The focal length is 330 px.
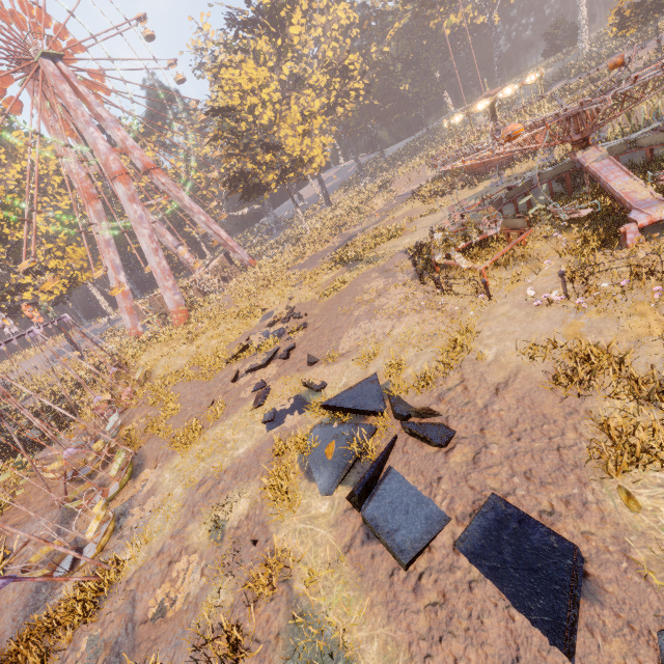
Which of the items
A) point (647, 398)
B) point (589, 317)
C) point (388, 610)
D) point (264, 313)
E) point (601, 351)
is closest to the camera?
point (388, 610)

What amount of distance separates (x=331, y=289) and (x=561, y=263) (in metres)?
12.2

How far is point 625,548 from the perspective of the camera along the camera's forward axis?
13.8 ft

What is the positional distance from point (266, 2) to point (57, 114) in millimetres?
30375

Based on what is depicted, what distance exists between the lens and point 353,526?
20.5 feet

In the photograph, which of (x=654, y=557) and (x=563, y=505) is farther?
(x=563, y=505)

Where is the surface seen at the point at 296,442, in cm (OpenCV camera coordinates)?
(-98, 302, 908)

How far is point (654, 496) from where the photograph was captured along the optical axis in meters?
4.52

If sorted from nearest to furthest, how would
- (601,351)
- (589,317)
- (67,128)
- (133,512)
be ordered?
(601,351) → (589,317) → (133,512) → (67,128)

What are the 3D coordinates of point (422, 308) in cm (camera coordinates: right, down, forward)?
(317, -82, 1161)

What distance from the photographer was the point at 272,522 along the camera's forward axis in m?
7.23

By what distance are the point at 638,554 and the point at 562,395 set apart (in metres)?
2.89

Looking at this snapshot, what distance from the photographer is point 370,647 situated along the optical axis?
456cm

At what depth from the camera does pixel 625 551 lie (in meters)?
4.19

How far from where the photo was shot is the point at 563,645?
3752mm

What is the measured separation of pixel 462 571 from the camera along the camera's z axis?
15.8ft

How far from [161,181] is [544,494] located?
144 feet

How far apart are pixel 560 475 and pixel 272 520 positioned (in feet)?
18.0

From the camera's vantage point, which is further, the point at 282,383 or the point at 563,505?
the point at 282,383

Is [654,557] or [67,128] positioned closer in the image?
[654,557]

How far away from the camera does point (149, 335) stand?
1244 inches

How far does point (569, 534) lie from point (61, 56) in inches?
1980

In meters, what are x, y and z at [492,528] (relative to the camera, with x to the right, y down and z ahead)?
(2.44, 2.99, 5.05)
